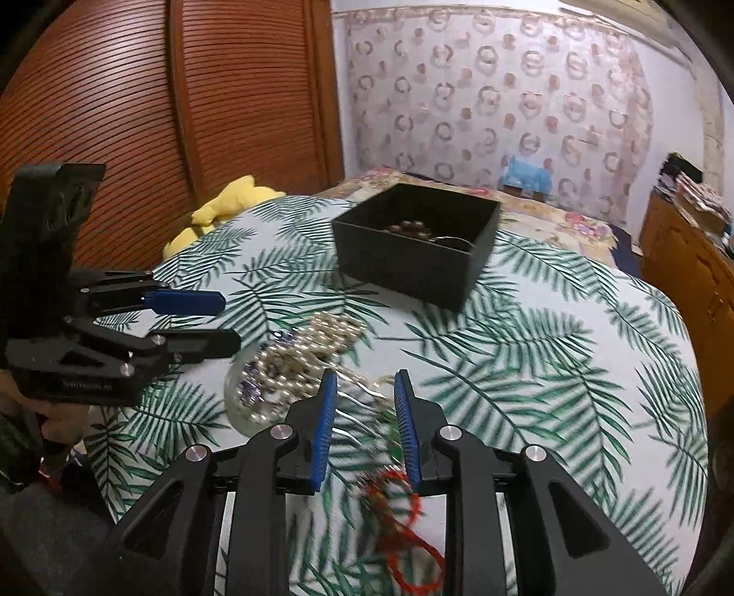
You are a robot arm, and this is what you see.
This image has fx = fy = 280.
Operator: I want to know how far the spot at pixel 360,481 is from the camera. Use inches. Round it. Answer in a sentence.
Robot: Relative to the camera, the spot at pixel 360,481 sits at a depth of 5 in.
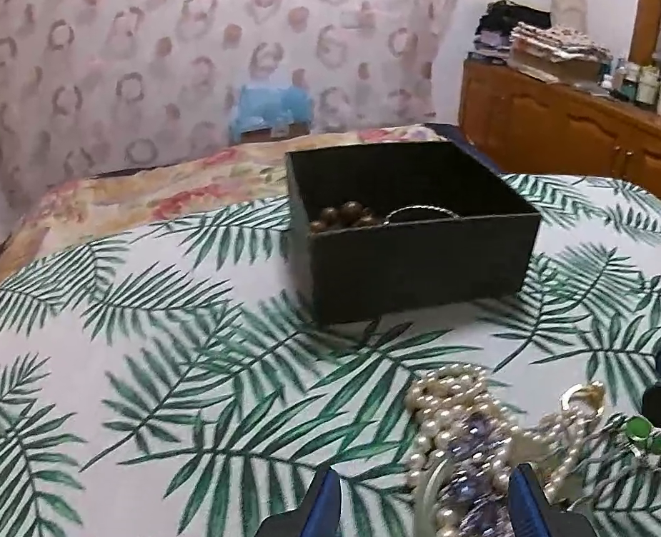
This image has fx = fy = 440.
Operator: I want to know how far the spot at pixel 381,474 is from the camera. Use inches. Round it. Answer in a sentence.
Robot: Relative to the camera, the spot at pixel 381,474 sits at a depth of 6 in.
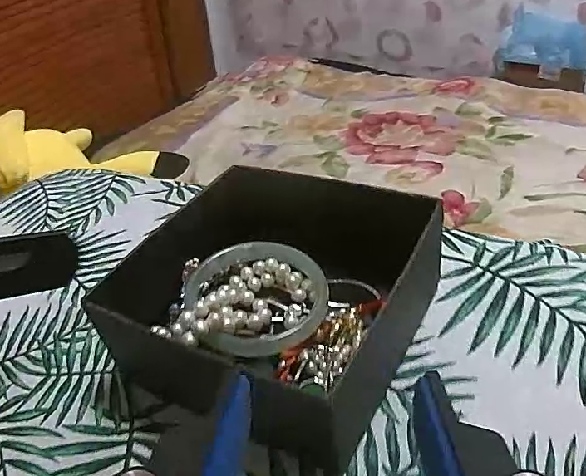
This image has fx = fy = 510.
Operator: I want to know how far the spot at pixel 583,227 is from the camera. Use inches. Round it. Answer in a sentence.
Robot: Relative to the camera, the spot at pixel 583,227 sits at a depth of 29 in.
